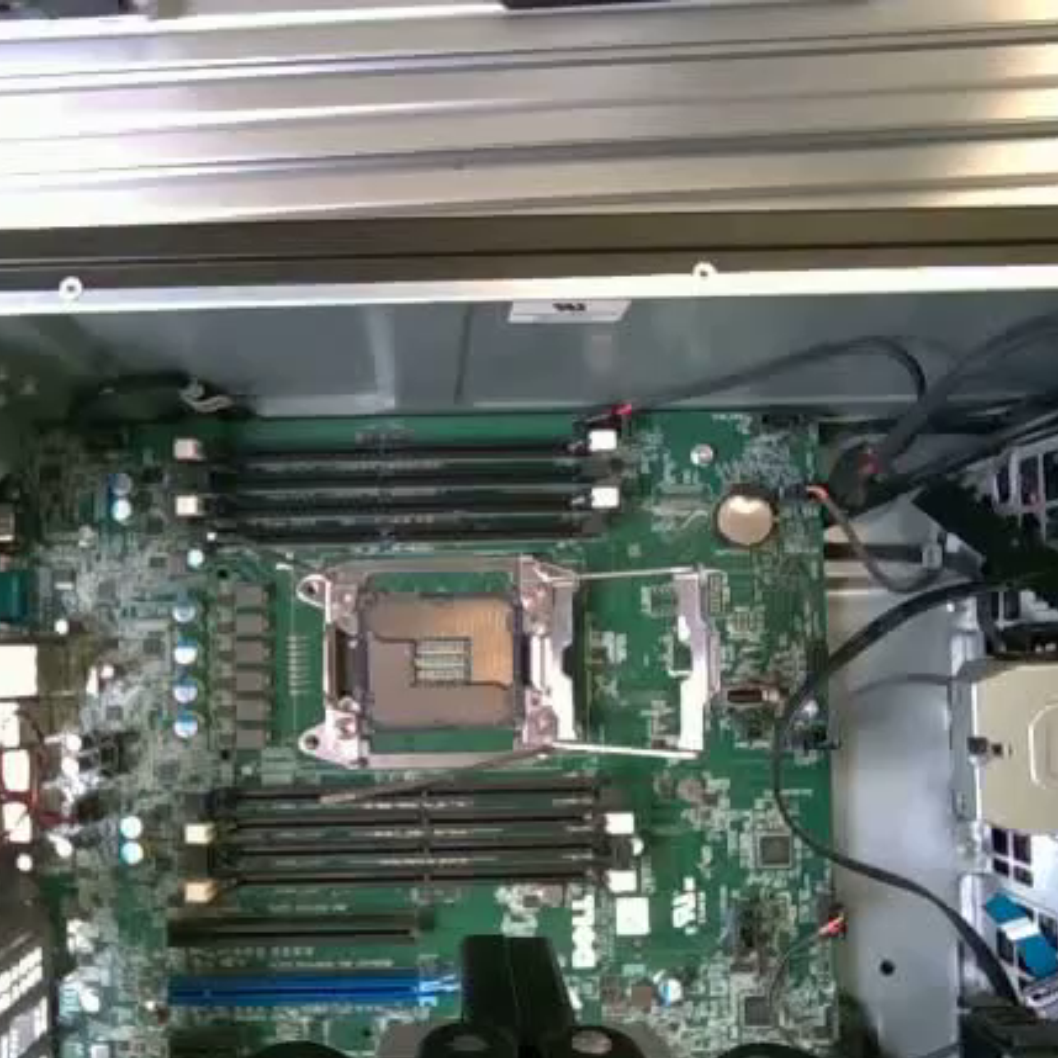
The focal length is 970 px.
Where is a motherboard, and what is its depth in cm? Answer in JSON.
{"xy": [398, 689], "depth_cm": 35.7}
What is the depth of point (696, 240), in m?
0.210
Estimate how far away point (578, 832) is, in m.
0.353
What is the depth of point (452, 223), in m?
0.209
